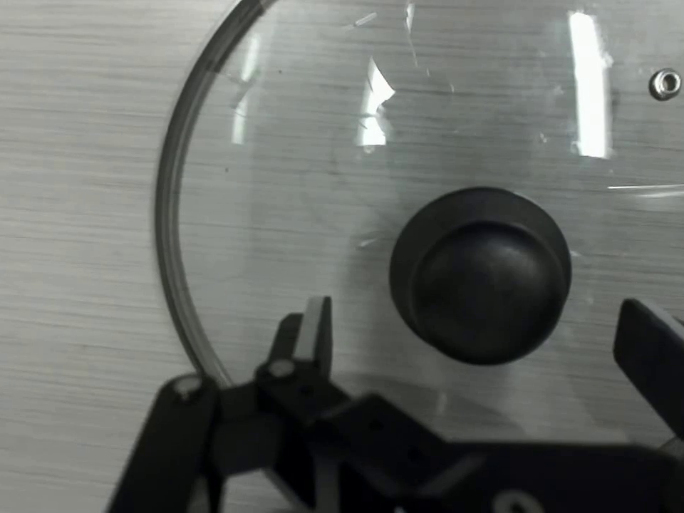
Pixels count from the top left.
Would the lid at (596, 129) be cut away before the middle if you cropped the photo bit by bit from its left side? No
Supposing the image were spun a quarter turn twice, would the dark knob at (479, 266) lie to the left or right of the lid at (596, 129)? Right
Suppose a toy car drives from the dark knob at (479, 266) straight to the photo's right side. Does it have to cross the middle of the photo? No
Sliding a ruler held flat across the picture from its bottom edge upward, which of the lid at (596, 129) or the dark knob at (479, 266) does the ruler reach first? The dark knob
